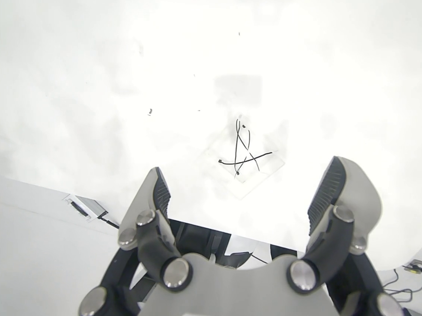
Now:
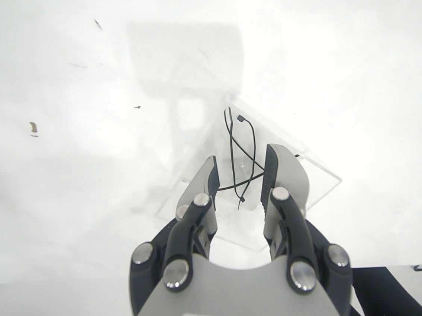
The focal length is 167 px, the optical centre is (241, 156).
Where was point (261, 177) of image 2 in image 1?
[252, 161]
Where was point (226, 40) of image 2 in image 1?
[243, 91]
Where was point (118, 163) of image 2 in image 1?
[178, 137]
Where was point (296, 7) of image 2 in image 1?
[274, 83]
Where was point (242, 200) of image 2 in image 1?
[237, 174]
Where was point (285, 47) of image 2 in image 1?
[269, 97]
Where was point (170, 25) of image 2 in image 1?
[221, 82]
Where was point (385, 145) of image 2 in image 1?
[323, 157]
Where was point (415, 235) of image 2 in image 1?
hidden
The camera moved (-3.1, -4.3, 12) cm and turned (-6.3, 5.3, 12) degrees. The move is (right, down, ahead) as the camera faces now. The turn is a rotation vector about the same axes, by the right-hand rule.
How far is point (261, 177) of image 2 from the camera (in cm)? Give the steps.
Same point in image 1: (252, 161)
Lens distortion: small
Without the rotation = (252, 161) rotated by (6.3, -5.3, -12) degrees = (236, 142)
Parallax in y = 142 - 177 = -35 px
Pixels from centre = 142 - 156 = -14 px
Depth = (focal length * move down - pixels from centre * move ahead) / parallax = (167 * (-4.3) - (-14) * 12) / (-35) = (-718.1 - (-168)) / (-35) = -550.1 / (-35) = 15.7 cm
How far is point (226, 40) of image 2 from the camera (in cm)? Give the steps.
Same point in image 1: (243, 91)
Lens distortion: small
Without the rotation = (243, 91) rotated by (6.3, -5.3, -12) degrees = (211, 71)
Parallax in y = 71 - 40 = 31 px
Pixels from centre = 71 - 156 = -85 px
Depth = (focal length * move down - pixels from centre * move ahead) / parallax = (167 * (-4.3) - (-85) * 12) / 31 = (-718.1 - (-1020)) / 31 = 301.9 / 31 = 9.7 cm
